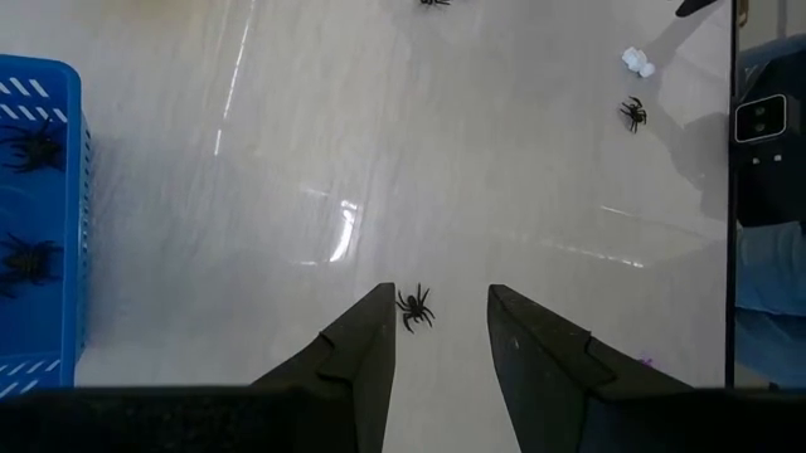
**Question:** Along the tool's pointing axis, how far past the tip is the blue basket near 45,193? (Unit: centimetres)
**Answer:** I'd say 11.5 cm.

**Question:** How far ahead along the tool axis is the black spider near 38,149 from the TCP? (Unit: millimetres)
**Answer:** About 123 mm along the axis.

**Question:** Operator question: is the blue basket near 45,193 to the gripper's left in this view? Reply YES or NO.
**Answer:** YES

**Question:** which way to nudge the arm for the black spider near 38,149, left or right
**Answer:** Hmm, left.

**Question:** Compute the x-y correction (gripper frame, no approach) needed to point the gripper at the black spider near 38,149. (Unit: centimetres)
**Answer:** You'd move 21.0 cm left and 2.2 cm up.

